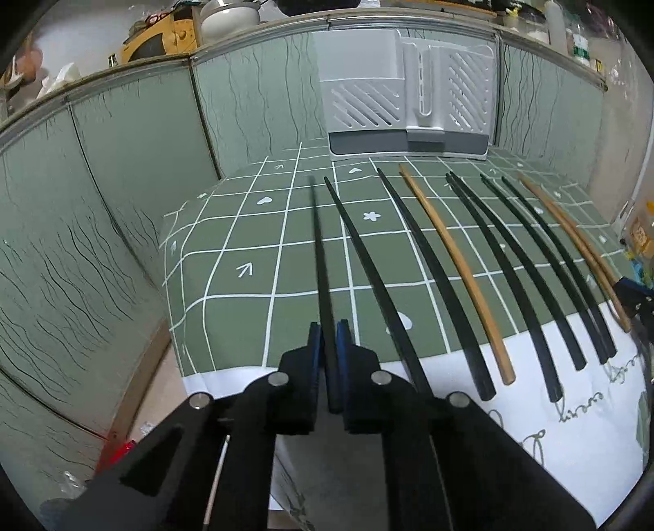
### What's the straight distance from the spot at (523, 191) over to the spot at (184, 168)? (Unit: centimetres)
82.2 centimetres.

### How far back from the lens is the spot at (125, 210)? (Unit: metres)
0.455 metres.

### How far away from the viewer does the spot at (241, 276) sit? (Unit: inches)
6.6 inches.

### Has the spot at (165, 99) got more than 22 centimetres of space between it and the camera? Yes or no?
Yes.

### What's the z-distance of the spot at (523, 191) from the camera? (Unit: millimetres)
226 millimetres.

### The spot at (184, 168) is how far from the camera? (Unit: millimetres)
637 millimetres.

